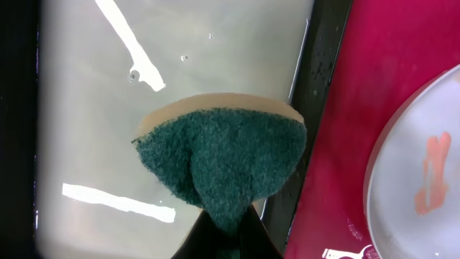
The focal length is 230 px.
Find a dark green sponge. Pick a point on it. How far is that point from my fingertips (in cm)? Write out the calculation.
Where the fingertips would meet: pixel (228, 212), depth ≈ 9.5 cm
Dark green sponge: pixel (221, 153), depth ≈ 7.5 cm
Ahead = object depth - fingertip depth = 7.5 - 9.5 = -2.0 cm
Right of the fingertips ≈ -0.2 cm
Down from the fingertips ≈ -2.6 cm
Total distance = sqrt(ahead^2 + right^2 + down^2) = sqrt((-2.0)^2 + (-0.2)^2 + (-2.6)^2) = 3.3 cm
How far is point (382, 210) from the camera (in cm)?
17.3
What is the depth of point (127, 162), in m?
0.17
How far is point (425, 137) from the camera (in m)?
0.16
